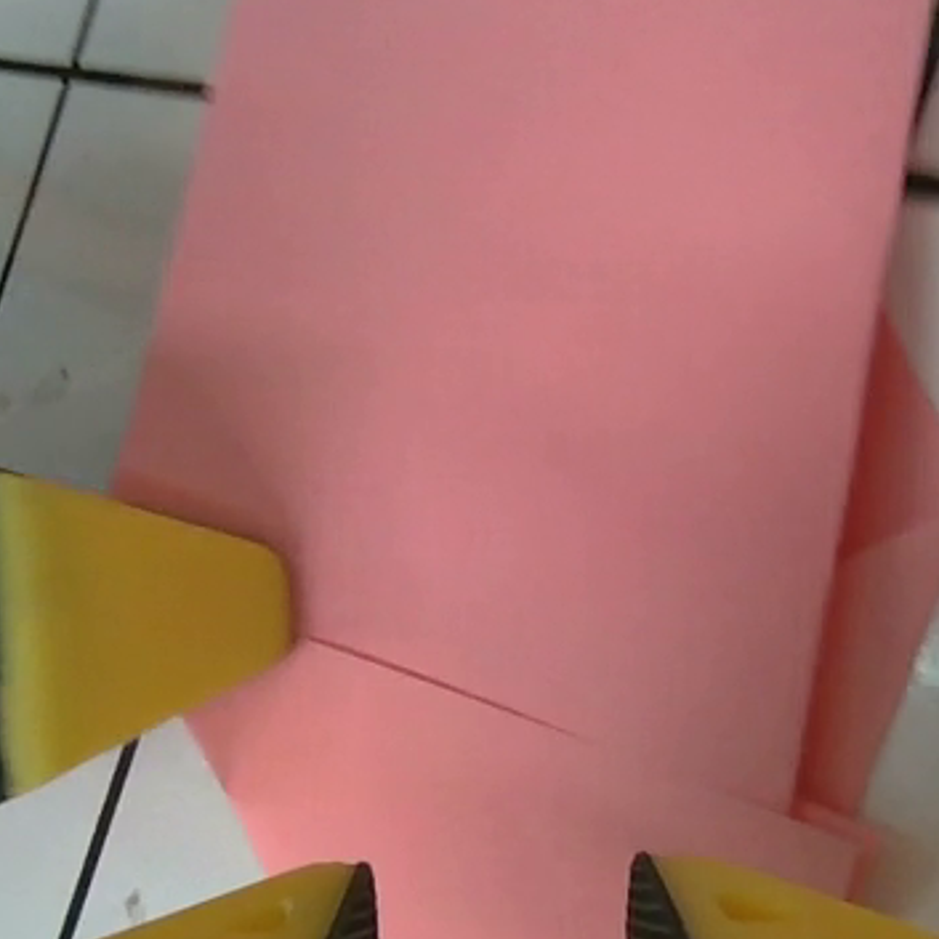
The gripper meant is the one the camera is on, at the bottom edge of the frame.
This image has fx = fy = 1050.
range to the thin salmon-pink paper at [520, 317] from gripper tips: 3.0 in
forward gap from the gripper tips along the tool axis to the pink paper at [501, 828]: 1.4 in
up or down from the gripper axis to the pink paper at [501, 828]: down
